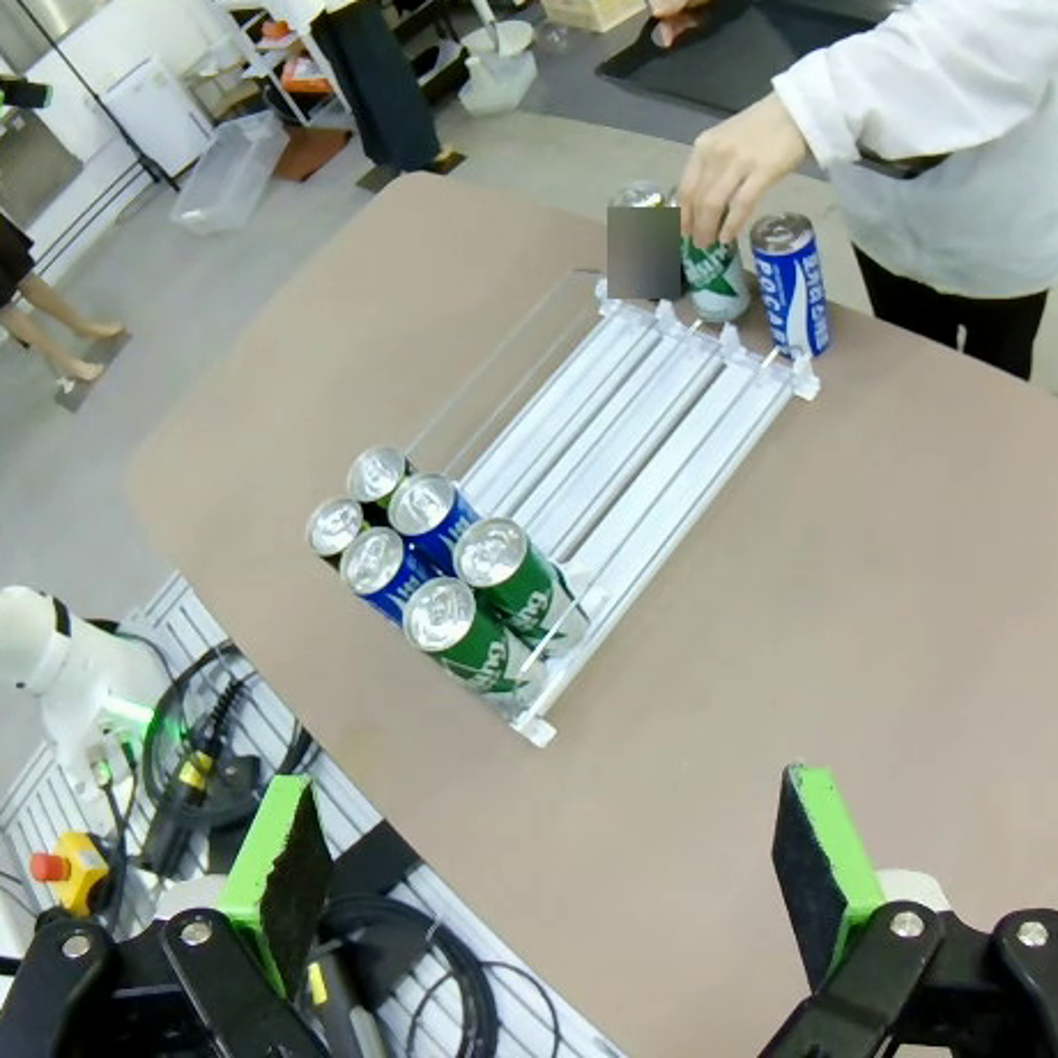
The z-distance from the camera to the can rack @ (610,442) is 0.729 m.
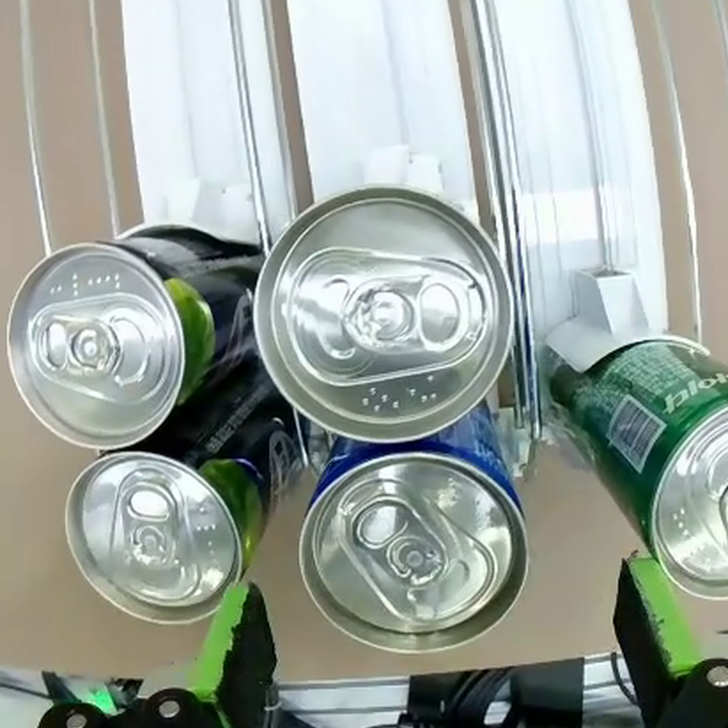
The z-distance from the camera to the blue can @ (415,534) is 0.137 m.
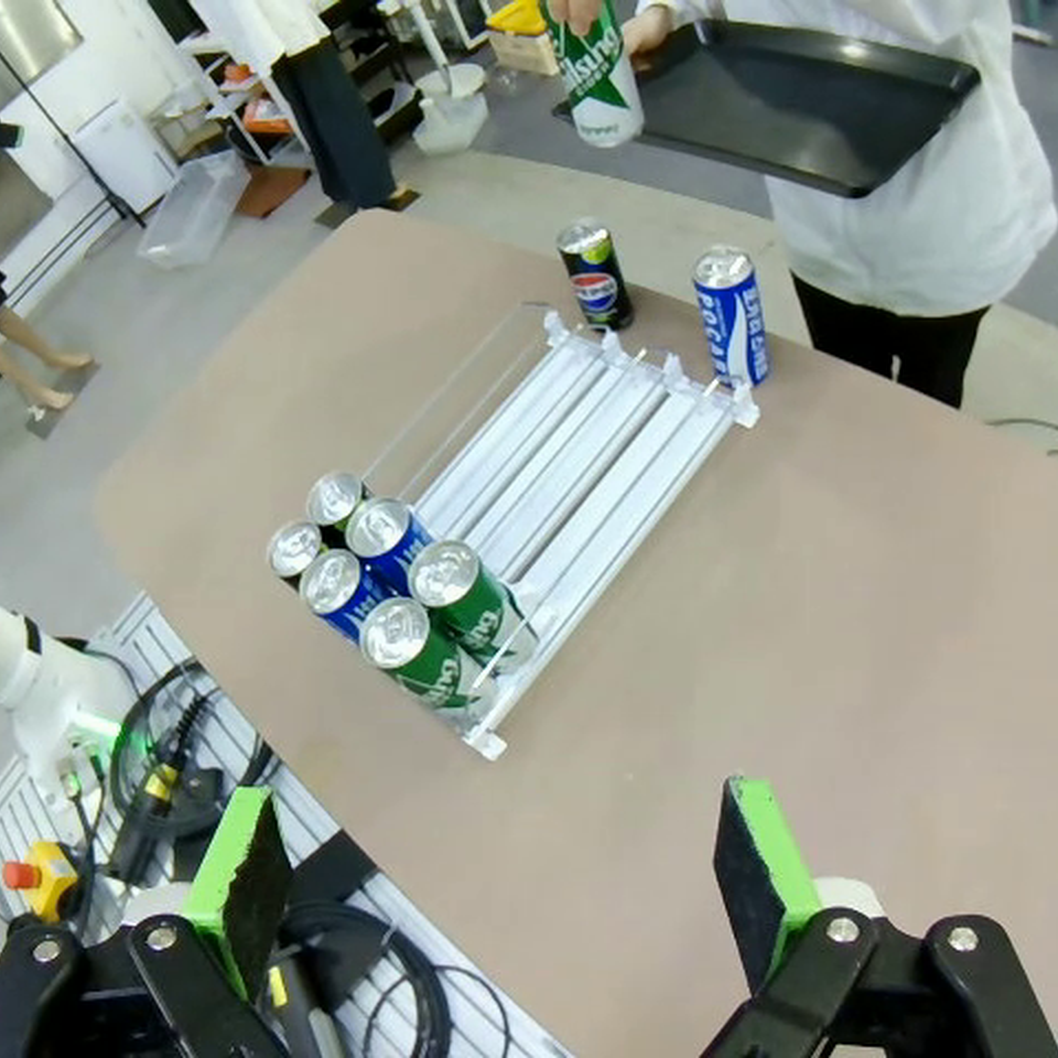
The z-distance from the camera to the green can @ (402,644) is 0.526 m.
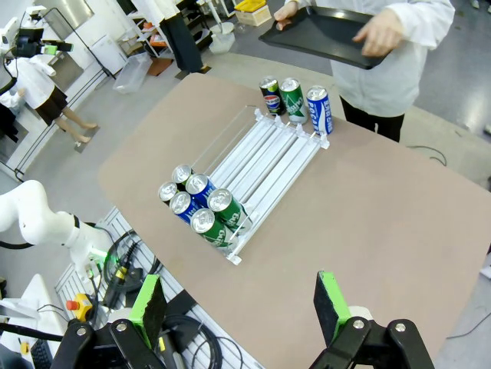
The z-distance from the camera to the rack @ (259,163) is 0.729 m.
